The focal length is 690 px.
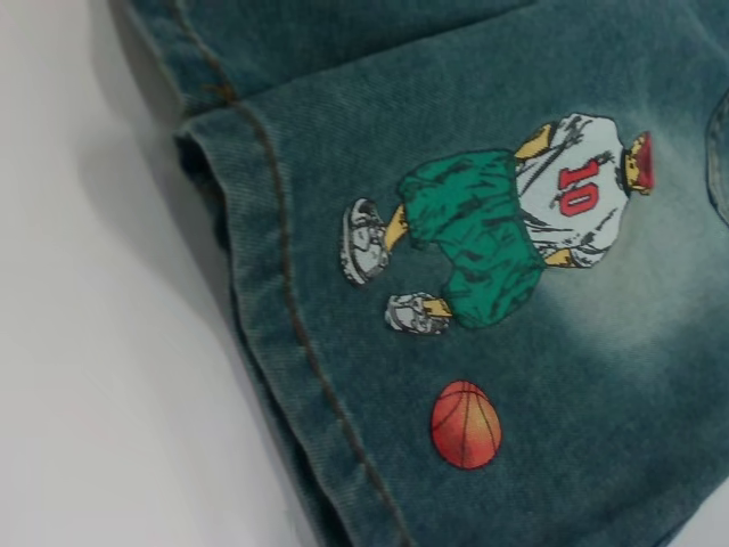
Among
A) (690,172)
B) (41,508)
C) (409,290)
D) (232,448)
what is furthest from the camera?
(690,172)

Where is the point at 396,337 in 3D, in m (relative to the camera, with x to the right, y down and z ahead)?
(0.013, 0.019, 0.216)

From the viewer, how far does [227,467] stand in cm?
18.2

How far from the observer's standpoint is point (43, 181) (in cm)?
17.5

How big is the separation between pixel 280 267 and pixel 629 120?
17.7 centimetres

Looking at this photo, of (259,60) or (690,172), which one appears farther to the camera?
(690,172)

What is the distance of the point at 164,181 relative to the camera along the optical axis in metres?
0.192

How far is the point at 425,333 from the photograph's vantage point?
0.729ft

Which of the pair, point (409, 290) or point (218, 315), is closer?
point (218, 315)

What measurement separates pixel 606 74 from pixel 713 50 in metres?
0.081

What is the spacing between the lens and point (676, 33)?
0.303m

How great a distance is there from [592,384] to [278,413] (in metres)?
0.128

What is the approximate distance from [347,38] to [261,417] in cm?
12.5

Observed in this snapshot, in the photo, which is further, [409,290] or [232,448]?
[409,290]

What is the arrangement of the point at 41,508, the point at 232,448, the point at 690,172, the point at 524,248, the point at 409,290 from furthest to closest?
the point at 690,172 → the point at 524,248 → the point at 409,290 → the point at 232,448 → the point at 41,508

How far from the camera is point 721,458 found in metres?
0.277

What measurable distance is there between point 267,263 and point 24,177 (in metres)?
0.064

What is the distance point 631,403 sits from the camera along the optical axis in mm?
267

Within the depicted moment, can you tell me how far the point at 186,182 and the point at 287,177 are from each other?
28 millimetres

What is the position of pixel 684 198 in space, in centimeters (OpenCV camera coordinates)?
(14.8, -3.5, 31.7)

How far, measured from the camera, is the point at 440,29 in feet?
0.816

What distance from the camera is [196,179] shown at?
0.637 ft

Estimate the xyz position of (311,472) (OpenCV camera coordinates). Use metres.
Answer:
(-0.013, 0.054, 0.194)
